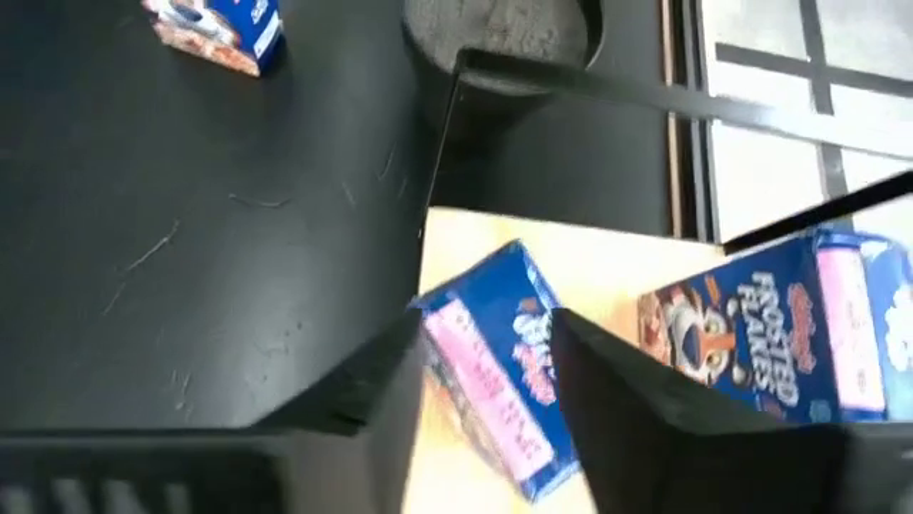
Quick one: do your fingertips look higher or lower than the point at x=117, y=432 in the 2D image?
higher
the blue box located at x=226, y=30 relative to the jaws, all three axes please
left: 15 cm, then up: 9 cm, then forward: 23 cm
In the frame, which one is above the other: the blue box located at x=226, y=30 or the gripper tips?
the blue box located at x=226, y=30
